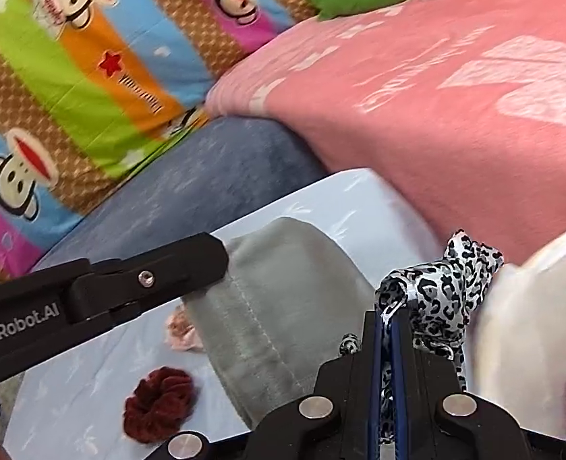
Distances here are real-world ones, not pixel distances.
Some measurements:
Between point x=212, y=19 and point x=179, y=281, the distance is 108.7 centimetres.
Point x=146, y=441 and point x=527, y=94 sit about 49.9 centimetres from each other.
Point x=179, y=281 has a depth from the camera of 14.0 centimetres.
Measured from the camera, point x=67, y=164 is 96.8 centimetres away.
